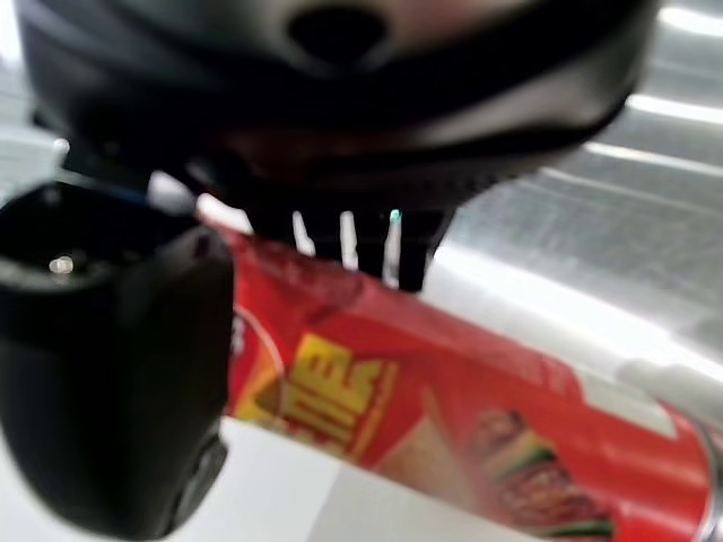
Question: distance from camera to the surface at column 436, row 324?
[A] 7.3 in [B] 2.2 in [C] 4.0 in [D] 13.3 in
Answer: C

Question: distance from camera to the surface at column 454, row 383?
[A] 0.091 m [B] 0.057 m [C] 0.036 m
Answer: A

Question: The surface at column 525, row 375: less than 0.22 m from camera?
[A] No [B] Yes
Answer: B

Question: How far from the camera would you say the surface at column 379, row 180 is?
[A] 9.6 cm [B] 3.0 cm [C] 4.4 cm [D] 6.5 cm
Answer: D

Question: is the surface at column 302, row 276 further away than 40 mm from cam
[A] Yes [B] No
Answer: A

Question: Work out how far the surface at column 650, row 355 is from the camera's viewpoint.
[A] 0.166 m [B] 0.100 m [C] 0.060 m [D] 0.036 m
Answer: A

